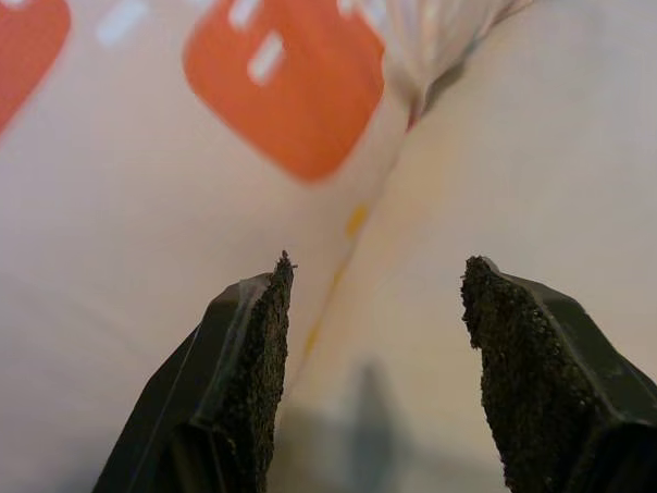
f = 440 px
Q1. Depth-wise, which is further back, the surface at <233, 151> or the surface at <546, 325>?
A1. the surface at <233, 151>

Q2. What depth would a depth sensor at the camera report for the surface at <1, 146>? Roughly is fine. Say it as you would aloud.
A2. one hundred seventeen millimetres

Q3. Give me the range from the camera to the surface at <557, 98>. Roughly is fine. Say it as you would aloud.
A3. two hundred ninety-two millimetres

